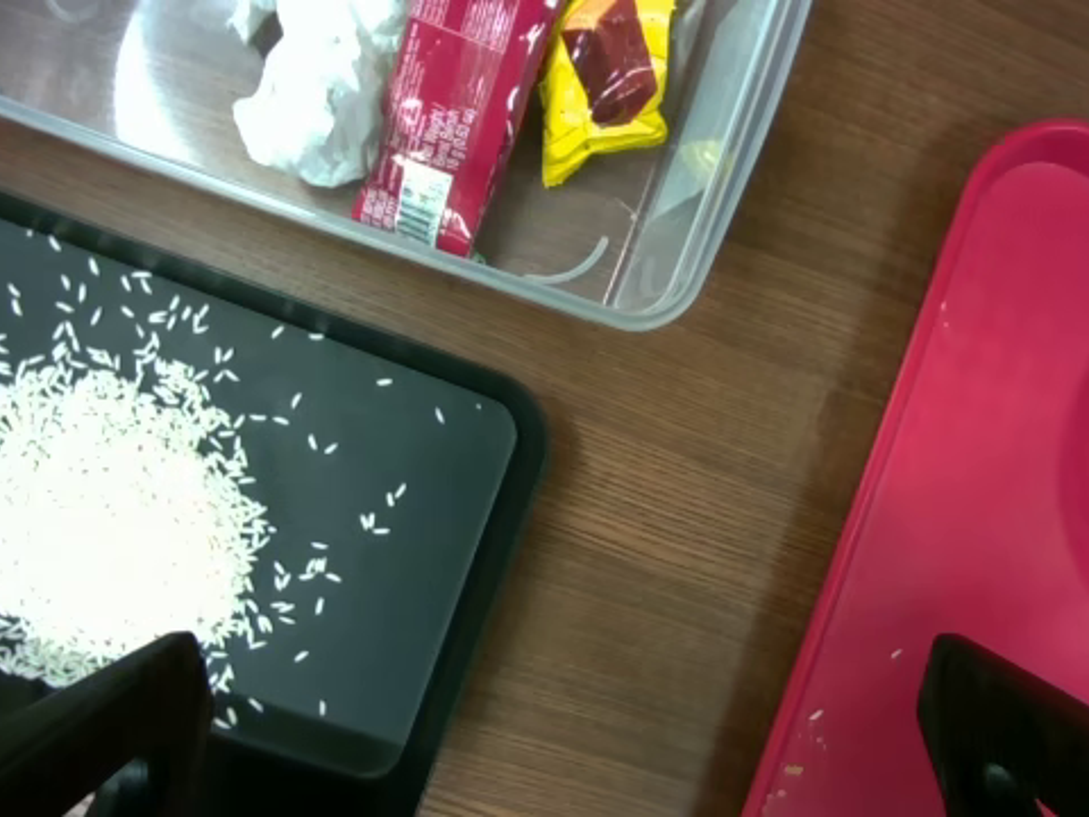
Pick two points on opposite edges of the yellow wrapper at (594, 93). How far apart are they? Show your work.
Physical size: about 4.6 cm
Edge pixels: (541, 93), (663, 93)
Apparent size = 663 - 541 = 122 px
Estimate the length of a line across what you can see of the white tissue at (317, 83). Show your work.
Physical size: about 3.8 cm
Edge pixels: (265, 72), (382, 98)
Apparent size = sqrt((382 - 265)^2 + (98 - 72)^2) = 120 px
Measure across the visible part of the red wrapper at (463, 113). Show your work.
Physical size: about 4.6 cm
Edge pixels: (390, 91), (518, 131)
Apparent size = sqrt((518 - 390)^2 + (131 - 91)^2) = 134 px
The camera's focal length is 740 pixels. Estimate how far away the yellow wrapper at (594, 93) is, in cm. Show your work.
Distance = focal length * physical size / apparent size = 740 * 4.6 / 122 = 27.9 cm
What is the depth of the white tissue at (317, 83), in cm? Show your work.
Distance = focal length * physical size / apparent size = 740 * 3.8 / 120 = 23.4 cm
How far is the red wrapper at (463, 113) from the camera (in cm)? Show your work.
Distance = focal length * physical size / apparent size = 740 * 4.6 / 134 = 25.4 cm
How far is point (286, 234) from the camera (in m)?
0.291
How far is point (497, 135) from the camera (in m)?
0.259
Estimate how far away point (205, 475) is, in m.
0.286
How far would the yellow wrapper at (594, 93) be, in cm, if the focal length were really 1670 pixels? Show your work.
Distance = focal length * physical size / apparent size = 1670 * 4.6 / 122 = 63.0 cm
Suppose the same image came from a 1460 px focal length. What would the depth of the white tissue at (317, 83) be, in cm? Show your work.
Distance = focal length * physical size / apparent size = 1460 * 3.8 / 120 = 46.2 cm
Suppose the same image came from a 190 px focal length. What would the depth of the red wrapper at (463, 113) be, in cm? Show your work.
Distance = focal length * physical size / apparent size = 190 * 4.6 / 134 = 6.5 cm
